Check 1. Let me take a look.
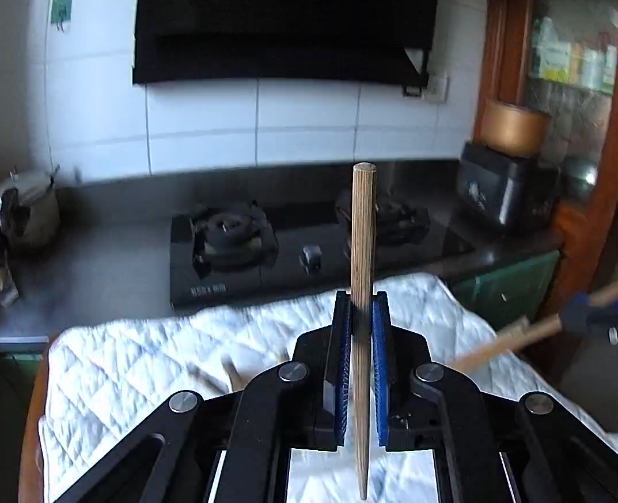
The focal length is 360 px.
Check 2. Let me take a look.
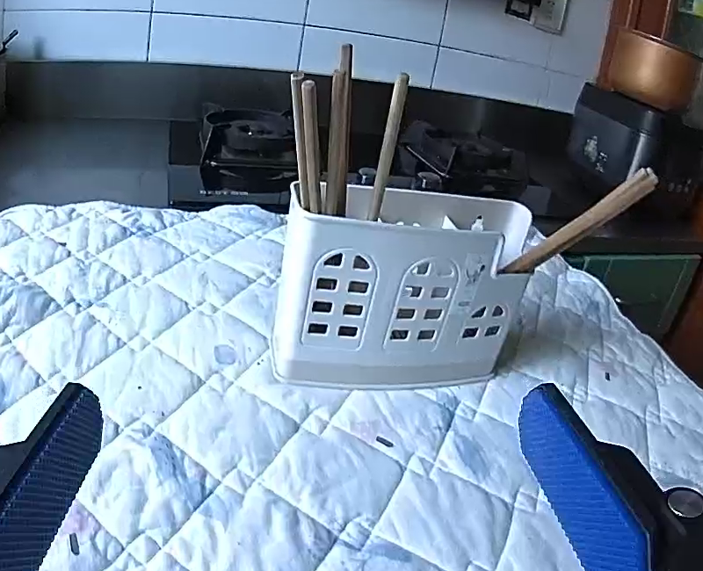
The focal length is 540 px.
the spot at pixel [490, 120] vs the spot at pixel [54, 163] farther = spot at pixel [490, 120]
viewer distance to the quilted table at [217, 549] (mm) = 274
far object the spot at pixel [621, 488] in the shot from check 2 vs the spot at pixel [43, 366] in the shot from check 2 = spot at pixel [43, 366] in the shot from check 2
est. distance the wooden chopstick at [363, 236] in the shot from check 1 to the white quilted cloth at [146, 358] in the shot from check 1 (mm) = 498
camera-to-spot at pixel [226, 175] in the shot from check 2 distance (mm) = 811
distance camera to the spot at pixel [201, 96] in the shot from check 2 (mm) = 1051
